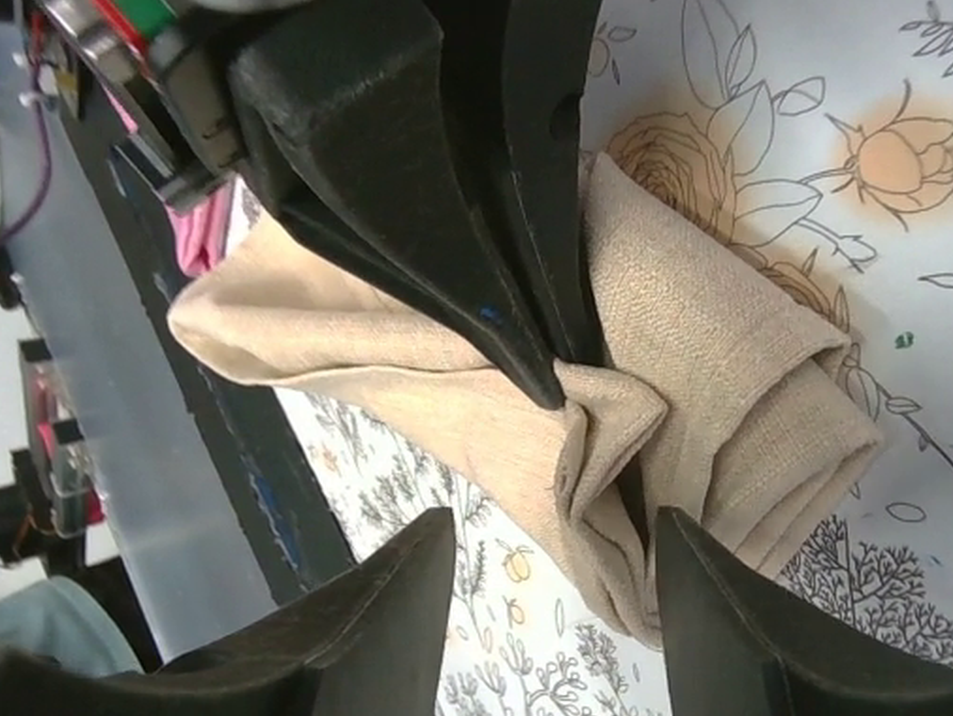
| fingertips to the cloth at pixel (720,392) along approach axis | 0.015 metres. |
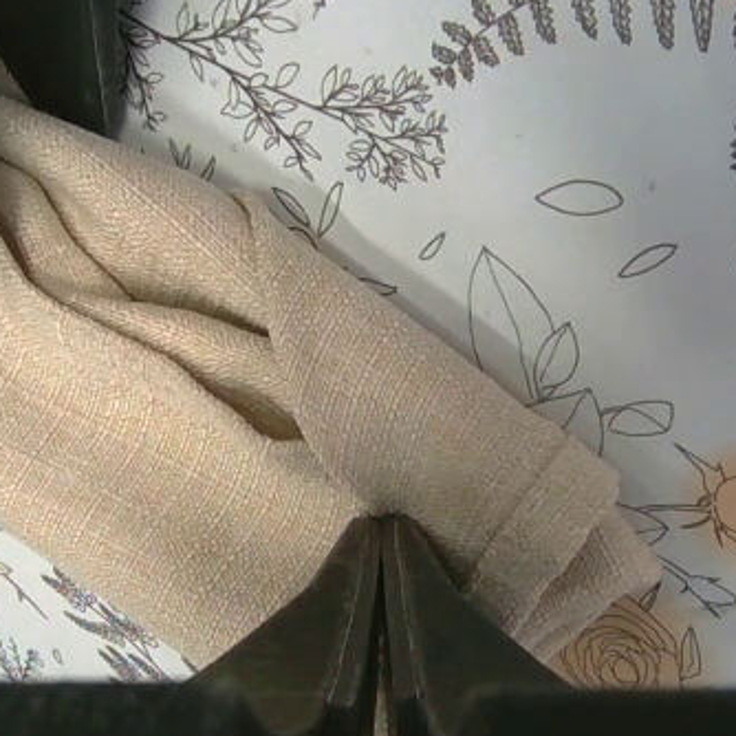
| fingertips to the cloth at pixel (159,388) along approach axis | 0.014 metres. |
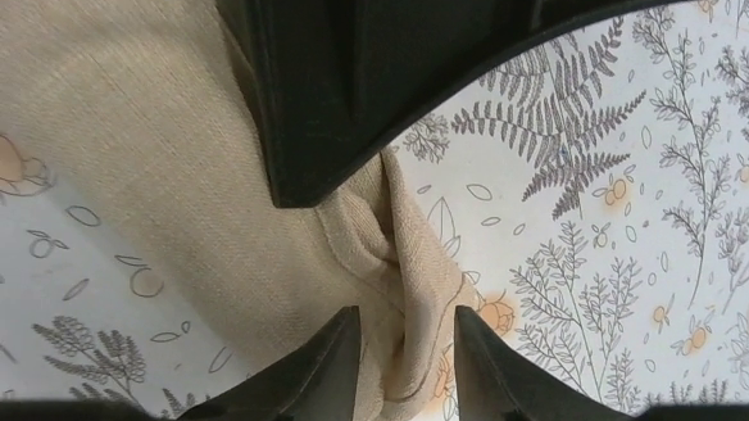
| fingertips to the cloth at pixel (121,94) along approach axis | 0.018 metres. |
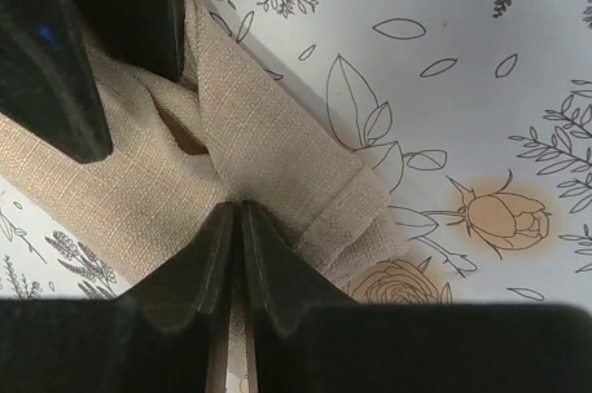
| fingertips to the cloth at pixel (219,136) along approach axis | 0.008 metres. |
